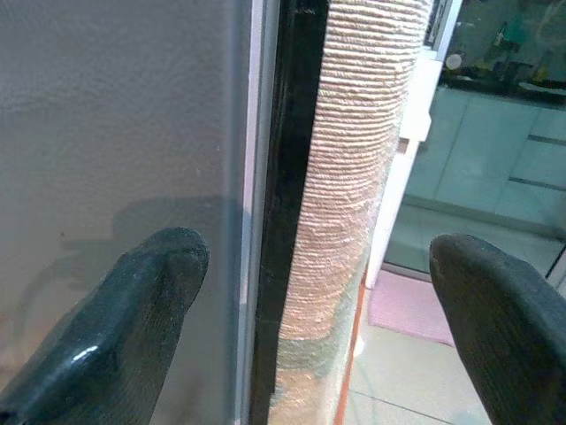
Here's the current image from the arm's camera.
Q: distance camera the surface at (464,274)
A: Around 8.3 centimetres.
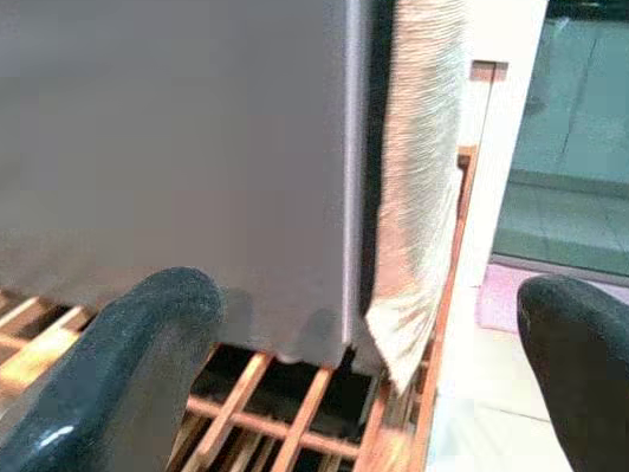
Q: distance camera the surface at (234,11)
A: Around 20.4 centimetres.
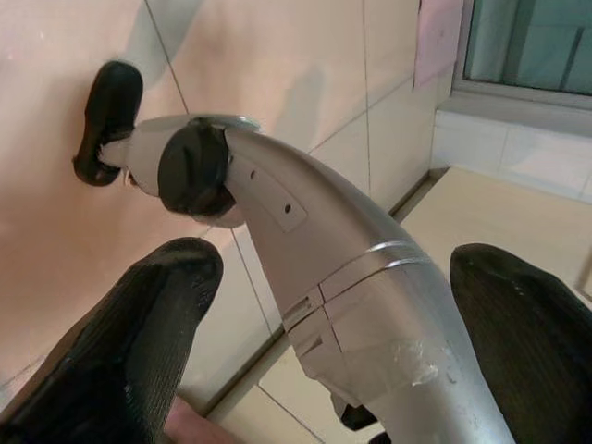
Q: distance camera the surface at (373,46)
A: Around 91.6 centimetres.
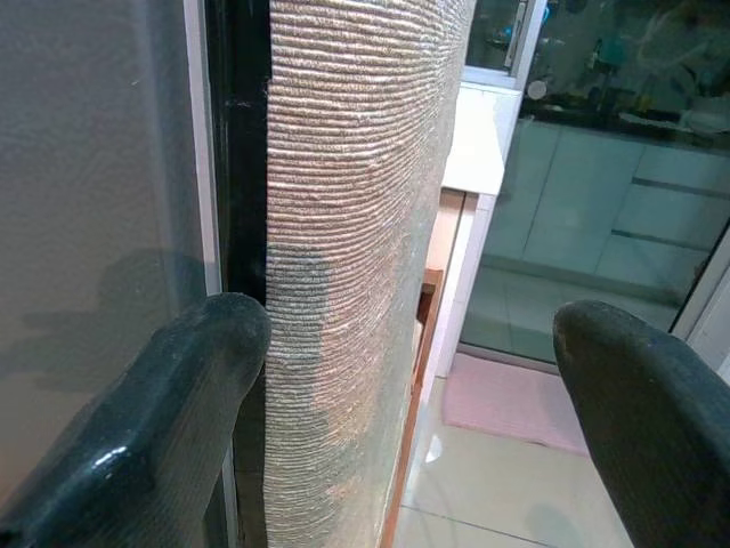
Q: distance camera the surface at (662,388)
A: Around 6.7 centimetres.
